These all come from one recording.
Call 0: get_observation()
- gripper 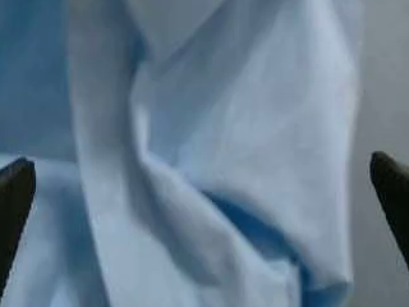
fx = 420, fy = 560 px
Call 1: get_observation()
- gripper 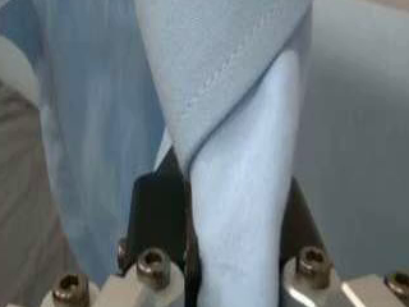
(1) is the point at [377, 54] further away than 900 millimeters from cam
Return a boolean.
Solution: false
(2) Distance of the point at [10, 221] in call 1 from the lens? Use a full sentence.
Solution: In camera coordinates, the point at [10, 221] in call 1 has a depth of 758 millimeters.
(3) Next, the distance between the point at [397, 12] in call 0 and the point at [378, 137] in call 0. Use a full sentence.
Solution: The direct distance between the point at [397, 12] in call 0 and the point at [378, 137] in call 0 works out to 114 millimeters.
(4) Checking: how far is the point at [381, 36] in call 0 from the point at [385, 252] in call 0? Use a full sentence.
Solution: The segment joining the point at [381, 36] in call 0 and the point at [385, 252] in call 0 has a length of 197 millimeters.
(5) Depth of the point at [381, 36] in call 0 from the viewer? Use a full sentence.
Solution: The camera's distance to the point at [381, 36] in call 0 comes out to 531 millimeters.
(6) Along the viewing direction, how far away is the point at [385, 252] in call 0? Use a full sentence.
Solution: The point at [385, 252] in call 0 is at a depth of 522 millimeters.
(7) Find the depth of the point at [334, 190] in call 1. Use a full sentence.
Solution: The estimated depth of the point at [334, 190] in call 1 from the camera is 621 millimeters.
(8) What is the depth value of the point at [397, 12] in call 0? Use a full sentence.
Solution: The range from the camera to the point at [397, 12] in call 0 is 525 millimeters.
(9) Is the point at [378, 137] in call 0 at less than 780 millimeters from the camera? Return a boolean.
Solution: true
